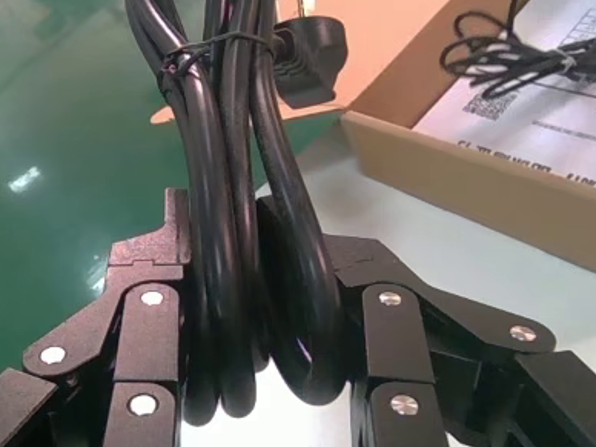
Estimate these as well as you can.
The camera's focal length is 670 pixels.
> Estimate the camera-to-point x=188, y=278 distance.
13.1 cm.
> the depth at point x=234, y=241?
12.8 cm.
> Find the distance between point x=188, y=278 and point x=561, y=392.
6.6 cm.
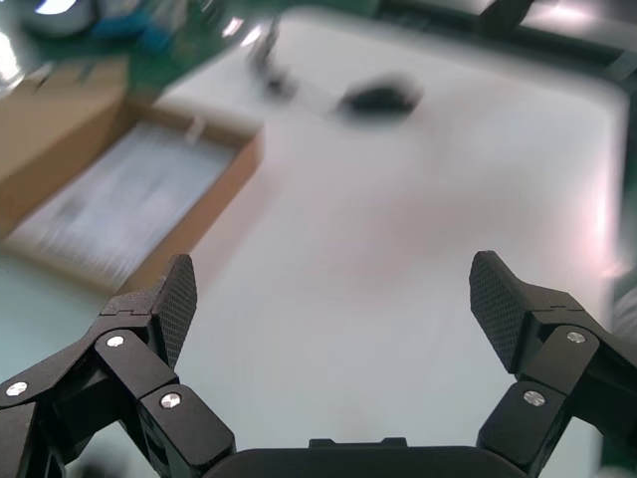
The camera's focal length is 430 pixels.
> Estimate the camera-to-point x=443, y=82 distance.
65.1 cm.
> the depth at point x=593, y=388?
10.3 cm.
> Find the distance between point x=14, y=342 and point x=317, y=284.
25.2 cm.
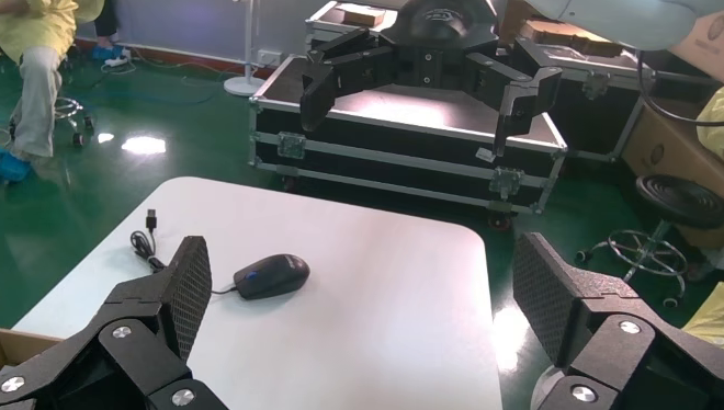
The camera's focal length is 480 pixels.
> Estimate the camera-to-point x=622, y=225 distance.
253.3 cm.
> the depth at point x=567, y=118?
281.7 cm.
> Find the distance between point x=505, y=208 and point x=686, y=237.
92.3 cm.
